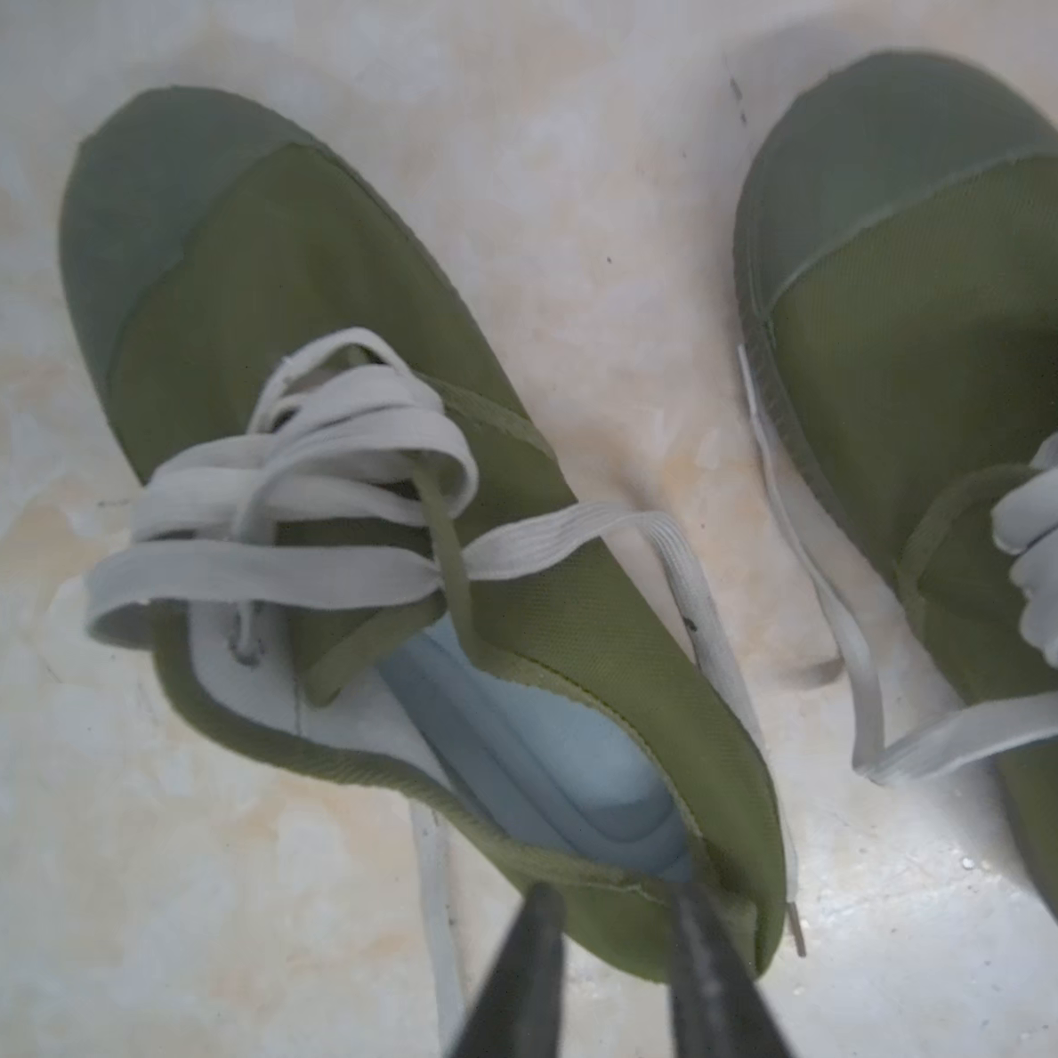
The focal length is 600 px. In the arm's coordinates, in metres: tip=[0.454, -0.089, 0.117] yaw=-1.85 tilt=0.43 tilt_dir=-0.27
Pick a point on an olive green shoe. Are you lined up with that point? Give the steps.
Olive green shoe: at (1002, 413)
Where the gripper would land: (595, 750)
Gap right in the picture ≈ 0.099 m
Gap up in the picture ≈ 0.080 m
Picture right, in the arm's axes = (cos(yaw), sin(yaw)) = (cos(-1.85), sin(-1.85)) = (-0.276, -0.961)
Picture up, in the arm's axes = (-sin(yaw), cos(yaw)) = (0.961, -0.276)
Move = gap right × picture right + gap up × picture up = 0.099 × (-0.276, -0.961) + 0.080 × (0.961, -0.276) = (0.050, -0.117) m
New position = tip + move = (0.454, -0.089) + (0.050, -0.117) = (0.504, -0.206) m
Length of the move = √(0.050² + (-0.117)²) = 0.127 m
Lined up (within 0.02 m)? 0.127 ≥ 0.02, so no
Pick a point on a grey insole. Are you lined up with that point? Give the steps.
Grey insole: at (622, 820)
Where the gripper would land: (595, 750)
Gap right in the picture ≈ 0.007 m
Gap up in the picture ≈ -0.019 m
Picture right, in the arm's axes = (cos(yaw), sin(yaw)) = (cos(-1.85), sin(-1.85)) = (-0.276, -0.961)
Picture up, in the arm's axes = (-sin(yaw), cos(yaw)) = (0.961, -0.276)
Move = gap right × picture right + gap up × picture up = 0.007 × (-0.276, -0.961) + (-0.019) × (0.961, -0.276) = (-0.020, -0.001) m
New position = tip + move = (0.454, -0.089) + (-0.020, -0.001) = (0.434, -0.090) m
Length of the move = √((-0.020)² + (-0.001)²) = 0.02002 m
Lined up (within 0.02 m)? 0.02002 ≥ 0.02, so no
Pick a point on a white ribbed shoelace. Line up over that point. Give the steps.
White ribbed shoelace: at (338, 428)
Where the gripper would land: (595, 750)
Gap right in the picture ≈ -0.047 m
Gap up in the picture ≈ 0.072 m
Picture right, in the arm's axes = (cos(yaw), sin(yaw)) = (cos(-1.85), sin(-1.85)) = (-0.276, -0.961)
Picture up, in the arm's axes = (-sin(yaw), cos(yaw)) = (0.961, -0.276)
Move = gap right × picture right + gap up × picture up = -0.047 × (-0.276, -0.961) + 0.072 × (0.961, -0.276) = (0.082, 0.025) m
New position = tip + move = (0.454, -0.089) + (0.082, 0.025) = (0.536, -0.064) m
Length of the move = √(0.082² + 0.025²) = 0.086 m
Lined up before the move (within 0.02 m)? 0.086 ≥ 0.02, so no
